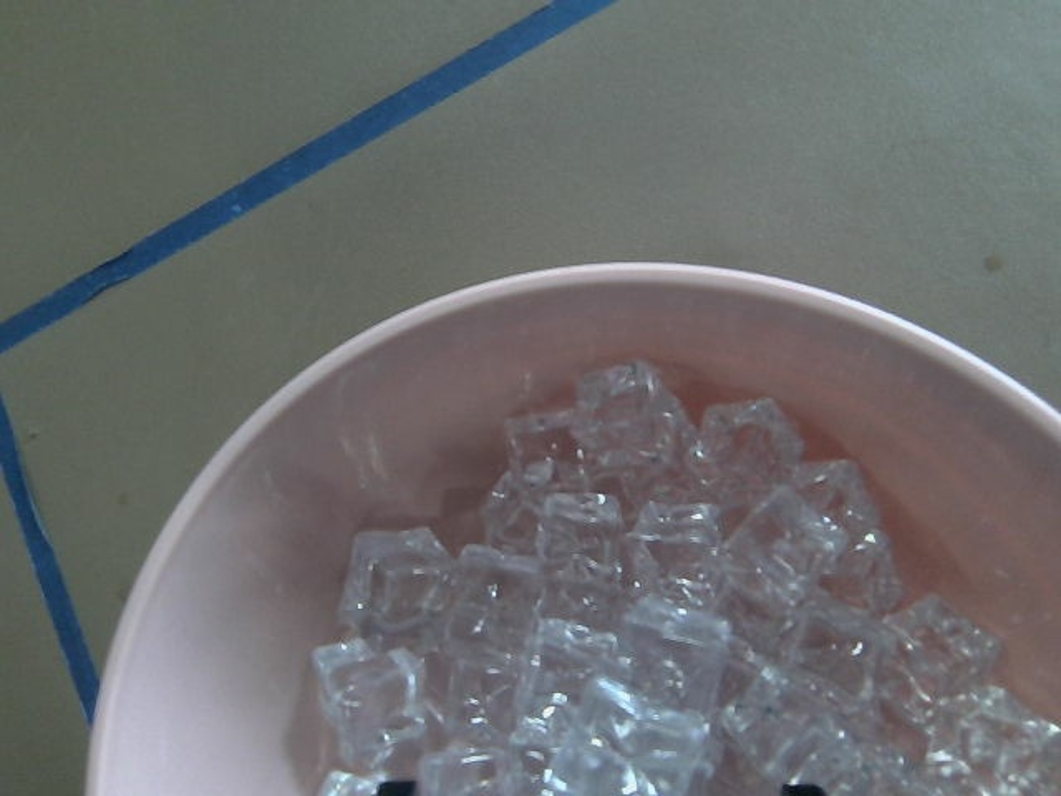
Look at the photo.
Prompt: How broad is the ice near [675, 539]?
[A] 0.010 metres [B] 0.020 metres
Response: B

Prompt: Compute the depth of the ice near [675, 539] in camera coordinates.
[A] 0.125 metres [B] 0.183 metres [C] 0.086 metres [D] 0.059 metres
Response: B

